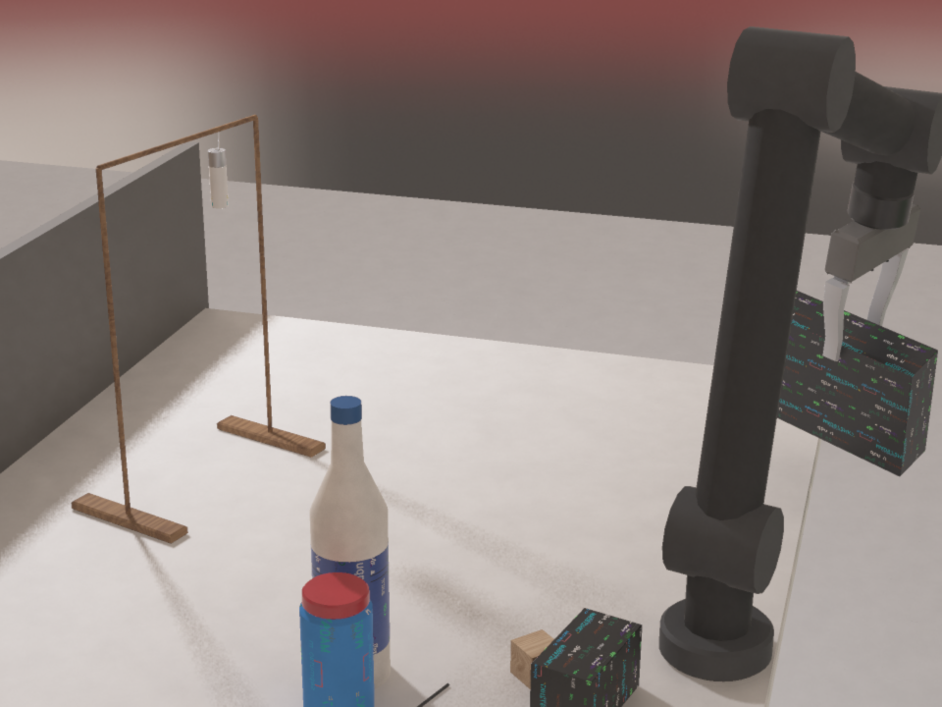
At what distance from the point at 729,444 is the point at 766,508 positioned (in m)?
0.079

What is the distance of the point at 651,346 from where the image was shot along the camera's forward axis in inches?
192.38

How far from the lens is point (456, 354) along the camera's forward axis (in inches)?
94.61

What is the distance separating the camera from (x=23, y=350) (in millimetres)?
2052

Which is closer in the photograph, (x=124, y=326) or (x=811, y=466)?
(x=811, y=466)

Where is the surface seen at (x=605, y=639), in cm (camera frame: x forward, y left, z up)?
(155.3, -13.1, -27.8)

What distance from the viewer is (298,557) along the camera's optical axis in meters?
1.842

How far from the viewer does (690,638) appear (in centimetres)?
162.4

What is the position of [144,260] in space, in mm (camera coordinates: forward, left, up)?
(2353, 480, 136)

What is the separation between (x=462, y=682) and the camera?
5.284ft

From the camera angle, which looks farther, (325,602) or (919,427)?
(919,427)

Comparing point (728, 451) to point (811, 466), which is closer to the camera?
point (728, 451)

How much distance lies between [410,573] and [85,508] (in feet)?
1.373

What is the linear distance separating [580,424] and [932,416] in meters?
2.512

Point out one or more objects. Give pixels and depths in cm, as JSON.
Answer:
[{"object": "battery", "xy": [218, 178], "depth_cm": 191.6}]

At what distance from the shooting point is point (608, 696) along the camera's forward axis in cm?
153.5

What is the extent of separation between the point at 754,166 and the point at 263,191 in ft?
16.341

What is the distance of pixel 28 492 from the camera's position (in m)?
1.986
